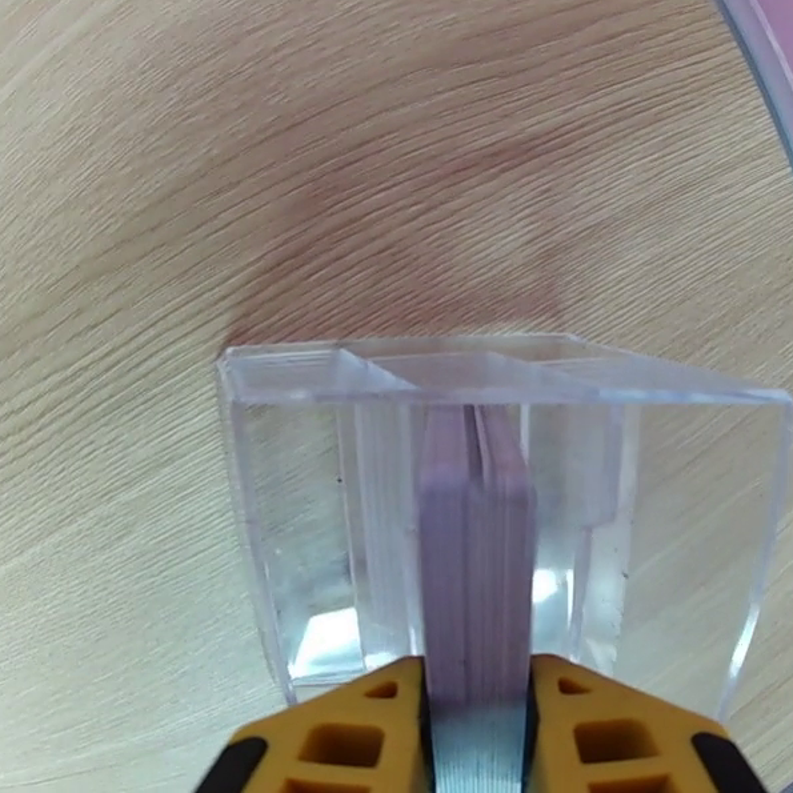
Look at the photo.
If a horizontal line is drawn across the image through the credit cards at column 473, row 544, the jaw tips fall below it.
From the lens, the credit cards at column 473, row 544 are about 0.07 m away.
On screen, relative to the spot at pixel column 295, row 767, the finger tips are higher.
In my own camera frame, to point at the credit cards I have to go up.
